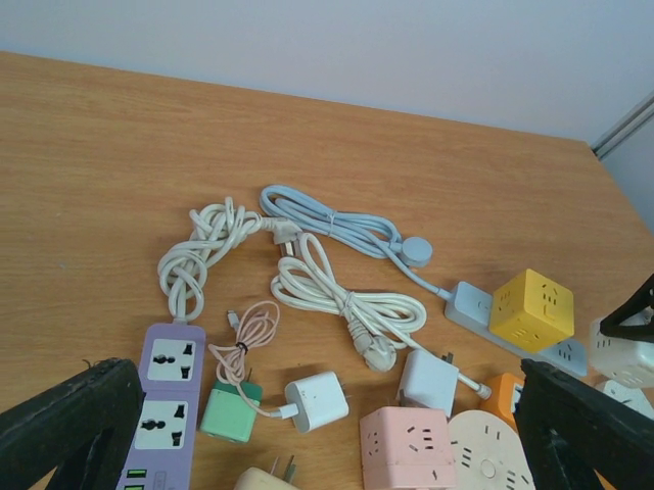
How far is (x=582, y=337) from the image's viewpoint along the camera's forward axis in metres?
0.517

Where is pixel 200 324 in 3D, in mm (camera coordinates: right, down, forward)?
(-116, 78, 378)

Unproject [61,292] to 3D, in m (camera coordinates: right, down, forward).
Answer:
(-0.236, 0.045, 0.357)

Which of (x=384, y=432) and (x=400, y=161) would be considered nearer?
(x=384, y=432)

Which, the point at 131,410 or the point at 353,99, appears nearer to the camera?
the point at 131,410

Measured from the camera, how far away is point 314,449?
1.139ft

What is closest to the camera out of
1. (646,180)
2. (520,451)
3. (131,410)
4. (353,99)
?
(131,410)

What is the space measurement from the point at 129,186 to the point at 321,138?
271mm

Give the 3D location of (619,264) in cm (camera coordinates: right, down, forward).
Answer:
(47.0, 3.6, 62.9)

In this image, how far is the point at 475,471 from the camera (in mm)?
350

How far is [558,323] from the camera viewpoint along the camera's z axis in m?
0.400

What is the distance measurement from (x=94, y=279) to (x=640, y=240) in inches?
32.51

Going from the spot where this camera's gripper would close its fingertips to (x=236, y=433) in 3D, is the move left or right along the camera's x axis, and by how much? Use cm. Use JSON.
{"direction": "left", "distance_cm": 7.0}

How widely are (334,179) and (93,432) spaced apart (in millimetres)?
486

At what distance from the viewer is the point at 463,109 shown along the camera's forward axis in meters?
0.711

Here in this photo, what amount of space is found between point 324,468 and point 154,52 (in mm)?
540

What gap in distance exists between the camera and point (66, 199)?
409 millimetres

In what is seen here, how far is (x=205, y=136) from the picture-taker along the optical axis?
51.7cm

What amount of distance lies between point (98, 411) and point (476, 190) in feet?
2.056

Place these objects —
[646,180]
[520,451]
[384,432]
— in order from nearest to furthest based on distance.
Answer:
1. [384,432]
2. [520,451]
3. [646,180]

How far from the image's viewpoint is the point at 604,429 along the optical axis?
64 millimetres

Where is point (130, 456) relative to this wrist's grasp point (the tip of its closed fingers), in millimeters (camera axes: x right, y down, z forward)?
(-138, 119, 185)

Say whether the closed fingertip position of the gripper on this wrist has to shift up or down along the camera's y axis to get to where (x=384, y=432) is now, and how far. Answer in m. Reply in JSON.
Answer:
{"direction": "down", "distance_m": 0.119}

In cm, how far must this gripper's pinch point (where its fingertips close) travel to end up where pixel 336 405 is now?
27.2

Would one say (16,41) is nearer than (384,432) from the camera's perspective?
No

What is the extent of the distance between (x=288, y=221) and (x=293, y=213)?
1.8cm

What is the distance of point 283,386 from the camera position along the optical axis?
1.214ft
